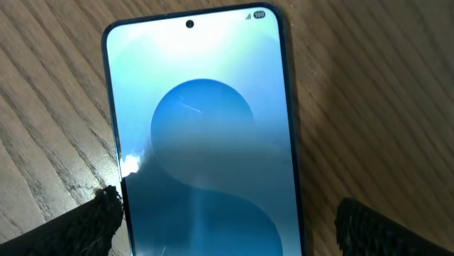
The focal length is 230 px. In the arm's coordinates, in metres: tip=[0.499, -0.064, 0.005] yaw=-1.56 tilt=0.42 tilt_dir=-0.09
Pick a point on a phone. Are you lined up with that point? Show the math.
Phone: pixel (196, 65)
Where the gripper would land: (226, 204)
Error right in the picture ≈ -0.013 m
Error up in the picture ≈ 0.060 m
Picture right, in the arm's axes = (cos(yaw), sin(yaw)) = (cos(-1.56), sin(-1.56)) = (0.011, -1.000)
Picture up, in the arm's axes = (-sin(yaw), cos(yaw)) = (1.000, 0.011)
Move = error right * picture right + error up * picture up = -0.013 * (0.011, -1.000) + 0.060 * (1.000, 0.011) = (0.060, 0.014) m
Goal = tip + move = (0.499, -0.064) + (0.060, 0.014) = (0.559, -0.050) m
Length of the move = sqrt(0.060^2 + 0.014^2) = 0.062 m
Lined up (within 0.02 m)? 0.062 >= 0.02, so no
